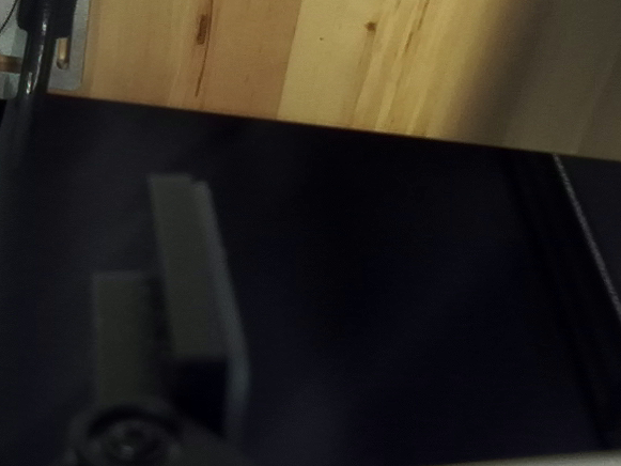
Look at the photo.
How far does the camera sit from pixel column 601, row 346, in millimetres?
approx. 775 millimetres
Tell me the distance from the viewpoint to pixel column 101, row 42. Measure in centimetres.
approx. 51.5 centimetres
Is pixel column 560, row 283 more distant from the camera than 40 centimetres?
yes
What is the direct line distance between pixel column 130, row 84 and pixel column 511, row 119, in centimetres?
approx. 17.7 centimetres
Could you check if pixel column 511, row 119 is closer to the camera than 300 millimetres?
no
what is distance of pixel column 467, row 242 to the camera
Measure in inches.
approx. 34.1 inches
